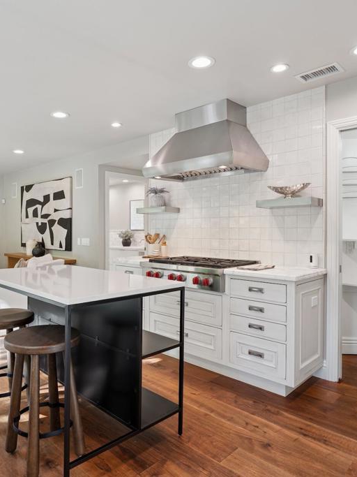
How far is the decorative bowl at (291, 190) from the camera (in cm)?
274.9
